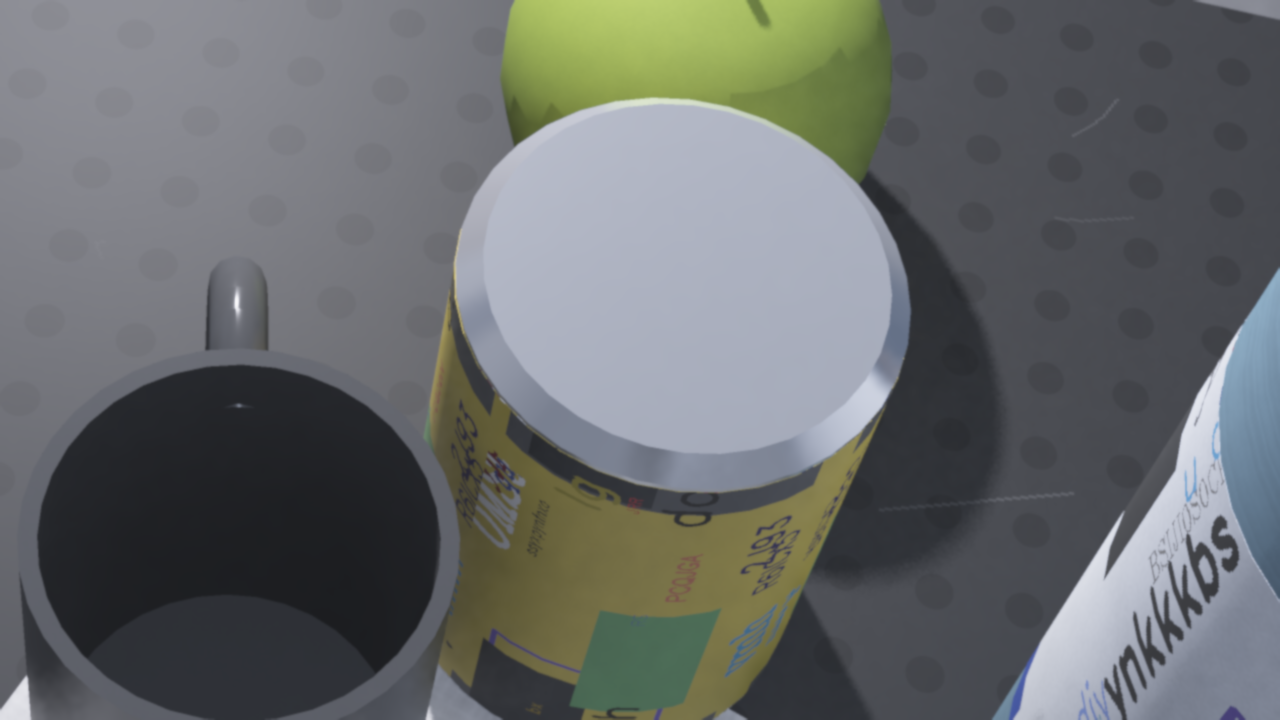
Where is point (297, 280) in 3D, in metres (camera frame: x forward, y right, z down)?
(0.570, -0.069, -0.016)

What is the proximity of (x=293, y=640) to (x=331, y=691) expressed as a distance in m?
0.012

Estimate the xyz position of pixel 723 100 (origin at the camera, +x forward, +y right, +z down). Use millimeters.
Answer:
(529, 16, -48)

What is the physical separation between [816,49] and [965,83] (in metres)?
0.094

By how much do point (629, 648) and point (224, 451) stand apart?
77 mm

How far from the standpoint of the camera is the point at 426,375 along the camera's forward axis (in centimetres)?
56.3

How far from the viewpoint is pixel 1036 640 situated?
55.3 cm

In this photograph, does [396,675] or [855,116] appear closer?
[396,675]

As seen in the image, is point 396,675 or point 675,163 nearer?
point 396,675

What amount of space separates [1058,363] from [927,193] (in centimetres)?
4.7

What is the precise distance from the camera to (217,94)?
1.936ft

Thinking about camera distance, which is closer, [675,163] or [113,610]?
[675,163]

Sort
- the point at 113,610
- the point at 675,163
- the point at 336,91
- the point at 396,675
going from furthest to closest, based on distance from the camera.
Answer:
the point at 336,91 → the point at 113,610 → the point at 675,163 → the point at 396,675

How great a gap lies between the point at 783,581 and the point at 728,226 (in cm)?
6.6

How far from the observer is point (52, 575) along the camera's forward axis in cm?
46.6

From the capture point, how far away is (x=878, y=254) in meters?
0.459

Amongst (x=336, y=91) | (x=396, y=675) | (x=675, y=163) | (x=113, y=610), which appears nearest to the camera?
(x=396, y=675)

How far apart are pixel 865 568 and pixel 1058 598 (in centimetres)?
3.9

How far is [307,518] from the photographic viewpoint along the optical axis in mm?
497

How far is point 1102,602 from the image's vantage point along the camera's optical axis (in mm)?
446

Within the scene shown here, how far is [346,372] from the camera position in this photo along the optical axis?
561 mm

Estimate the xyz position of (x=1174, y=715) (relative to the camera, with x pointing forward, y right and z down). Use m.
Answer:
(0.422, 0.079, 0.053)

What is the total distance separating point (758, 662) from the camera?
0.520 meters
